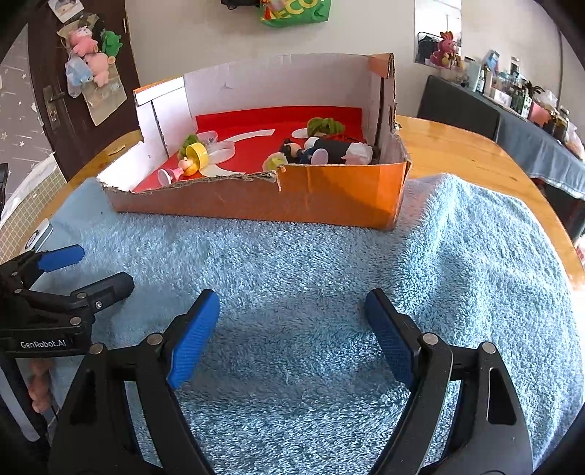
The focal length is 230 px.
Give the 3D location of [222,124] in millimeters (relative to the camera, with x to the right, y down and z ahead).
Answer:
(-107, -170, 313)

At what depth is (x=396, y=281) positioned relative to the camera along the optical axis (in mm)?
115

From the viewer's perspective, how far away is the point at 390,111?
0.506 feet

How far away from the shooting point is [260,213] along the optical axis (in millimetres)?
159

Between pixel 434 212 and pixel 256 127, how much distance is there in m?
0.266

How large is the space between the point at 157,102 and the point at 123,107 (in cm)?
138.6

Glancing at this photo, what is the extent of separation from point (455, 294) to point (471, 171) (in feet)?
0.683

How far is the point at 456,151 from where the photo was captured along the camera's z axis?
0.255 metres

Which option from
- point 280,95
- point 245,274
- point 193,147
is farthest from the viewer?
point 280,95

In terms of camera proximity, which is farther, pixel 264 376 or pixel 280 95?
pixel 280 95

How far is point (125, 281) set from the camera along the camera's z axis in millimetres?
124

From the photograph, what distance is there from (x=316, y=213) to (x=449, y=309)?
0.105 metres

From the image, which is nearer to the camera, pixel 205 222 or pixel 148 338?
pixel 148 338

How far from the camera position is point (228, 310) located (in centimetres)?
12.0

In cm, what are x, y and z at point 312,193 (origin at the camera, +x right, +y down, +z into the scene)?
(1.2, -2.3, 12.8)

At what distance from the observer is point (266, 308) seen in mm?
119

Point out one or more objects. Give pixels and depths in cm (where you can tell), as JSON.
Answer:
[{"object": "yellow-capped doll", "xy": [192, 156], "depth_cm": 21.8}, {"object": "cluttered side table", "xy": [529, 121]}, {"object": "dark door", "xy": [73, 109]}, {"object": "dark-clothed doll", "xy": [329, 151], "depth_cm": 19.4}]

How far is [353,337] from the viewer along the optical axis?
4.02 inches
